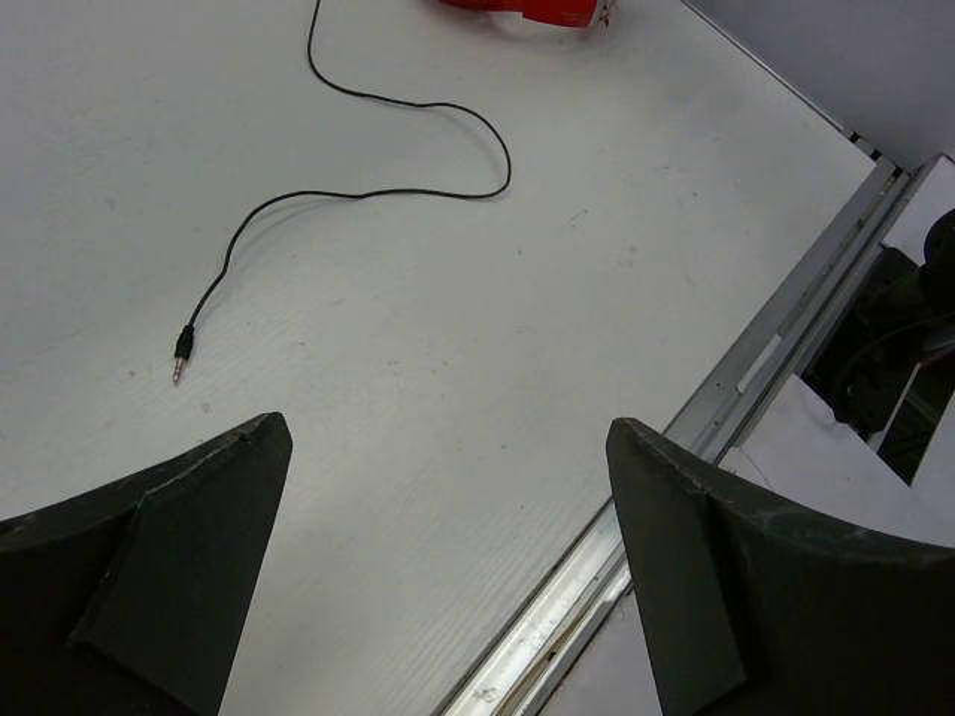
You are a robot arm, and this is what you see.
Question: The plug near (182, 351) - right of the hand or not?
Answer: no

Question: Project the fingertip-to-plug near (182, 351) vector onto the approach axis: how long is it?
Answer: Around 13.5 cm forward.

